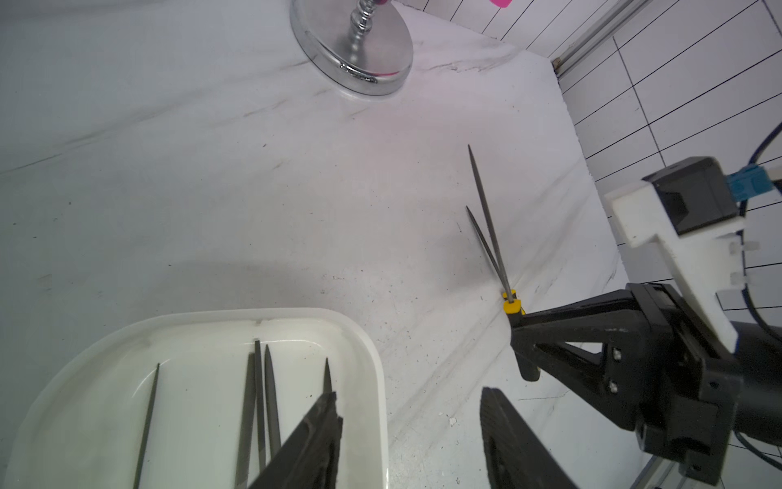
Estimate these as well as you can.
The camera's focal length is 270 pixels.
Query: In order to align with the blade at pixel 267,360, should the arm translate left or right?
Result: left
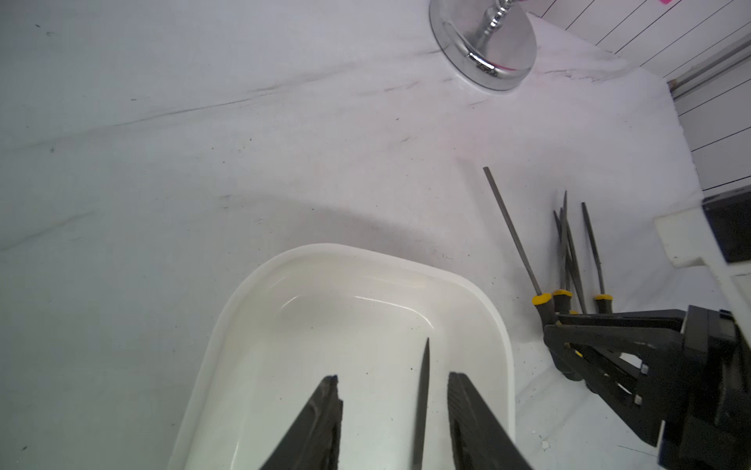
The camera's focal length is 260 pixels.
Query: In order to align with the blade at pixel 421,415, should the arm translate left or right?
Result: right
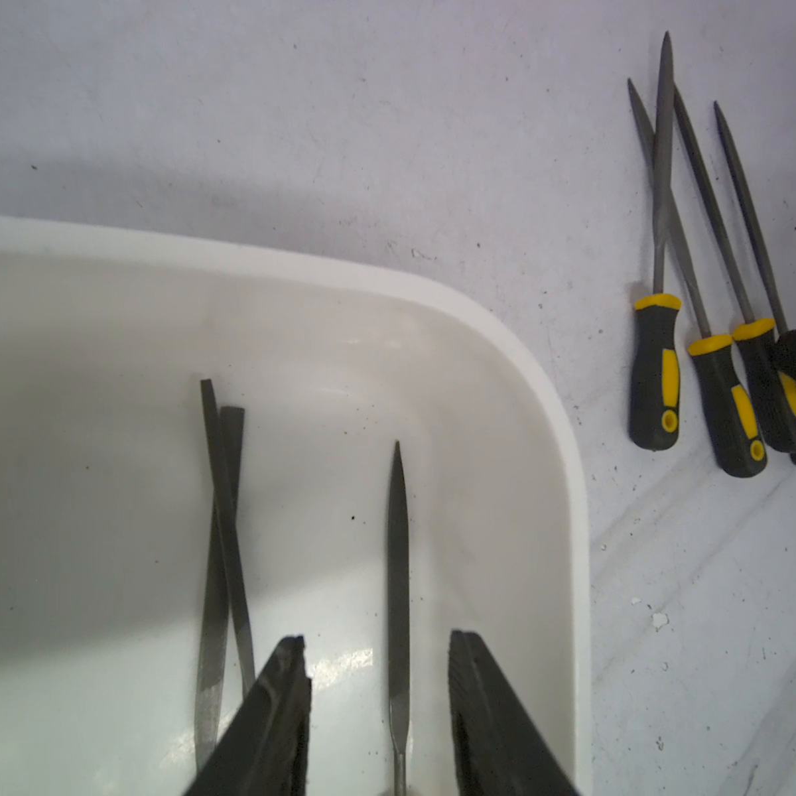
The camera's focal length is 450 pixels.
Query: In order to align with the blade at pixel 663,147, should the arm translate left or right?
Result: right
